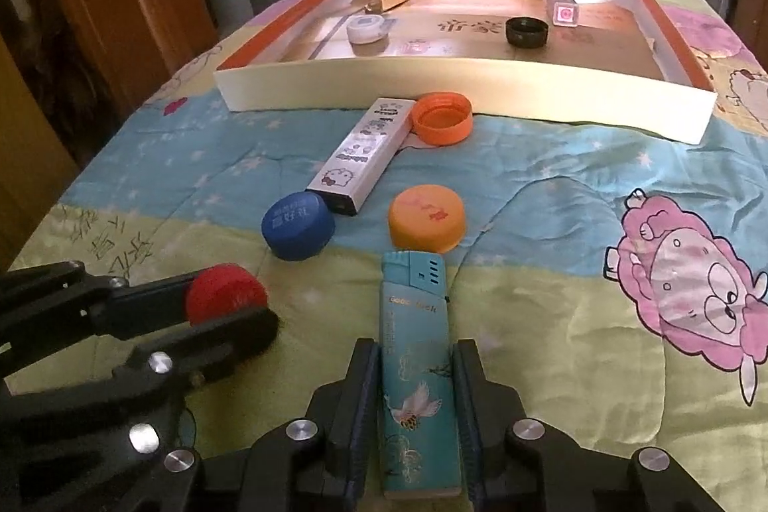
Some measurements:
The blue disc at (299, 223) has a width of 0.029m.
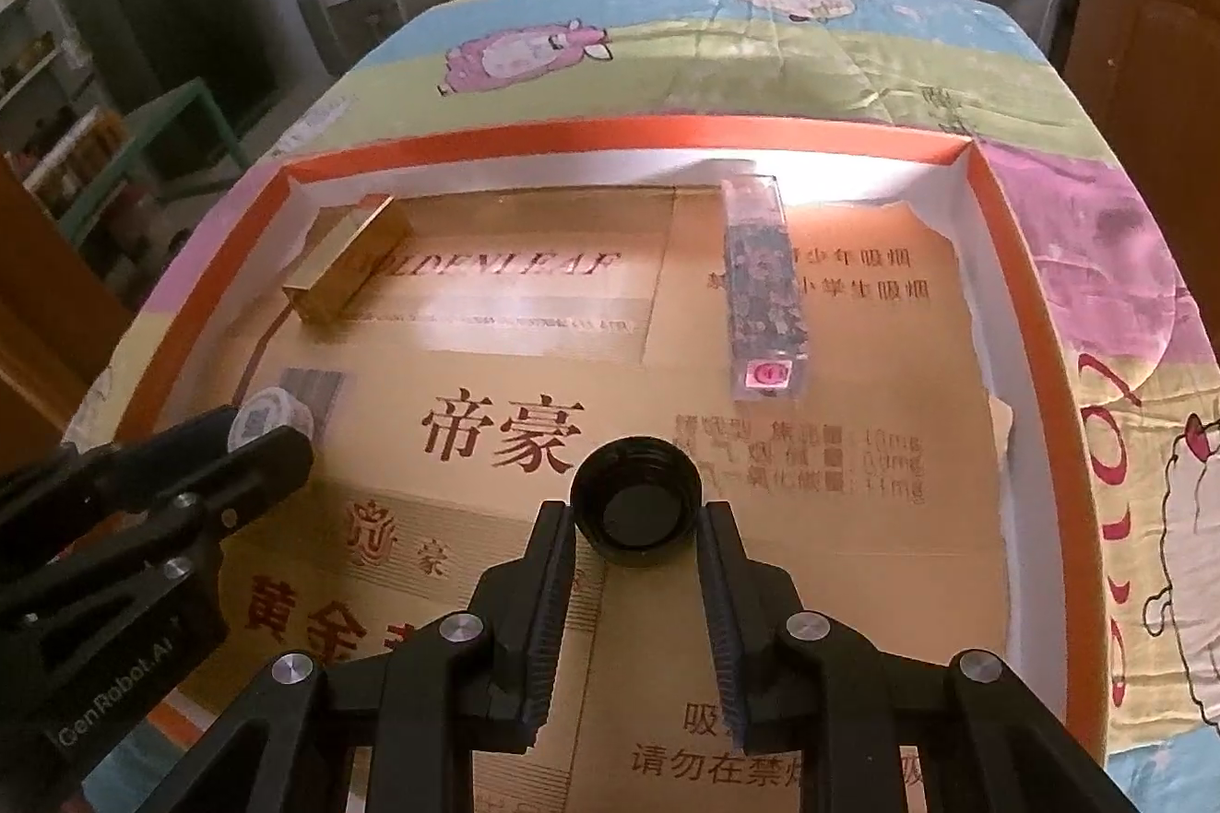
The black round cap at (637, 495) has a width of 0.029m.
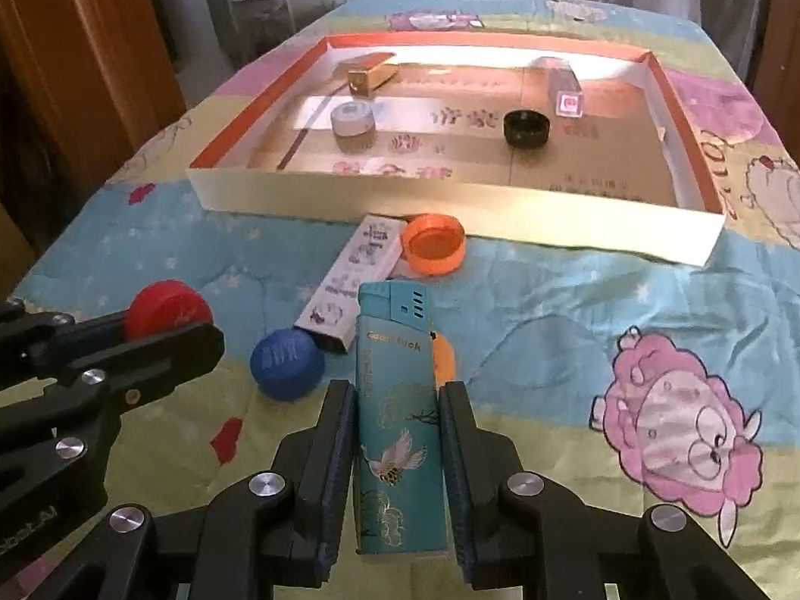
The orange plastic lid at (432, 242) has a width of 0.030m.
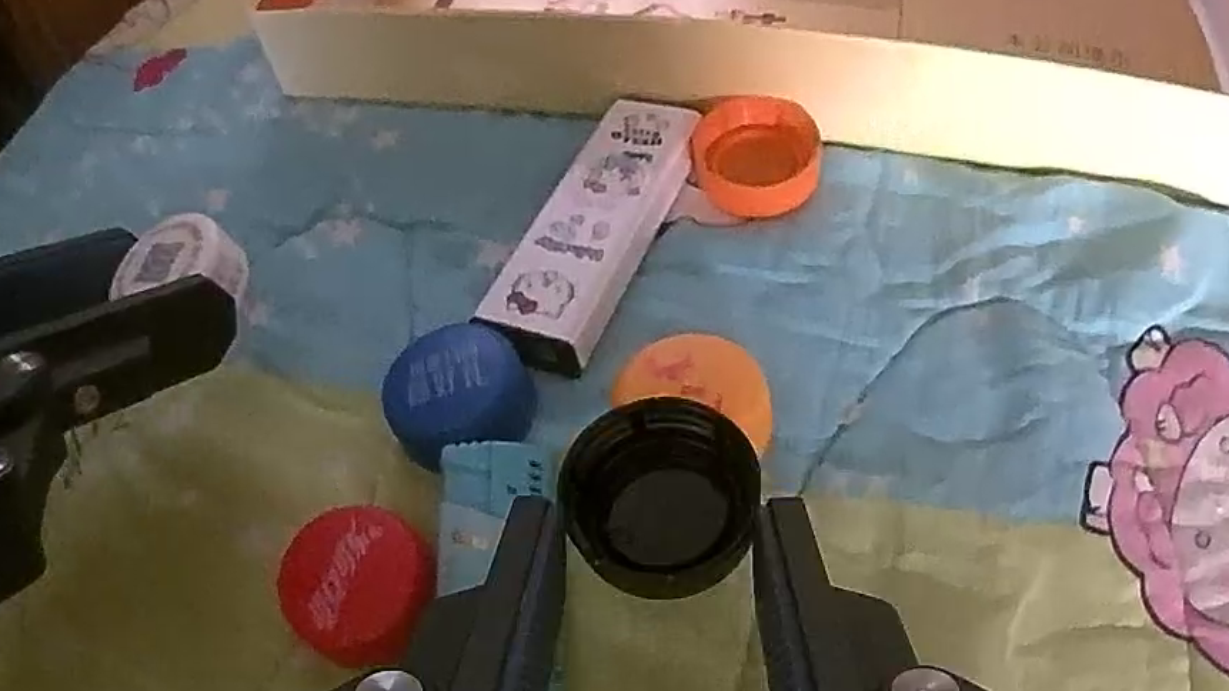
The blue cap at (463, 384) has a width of 0.029m.
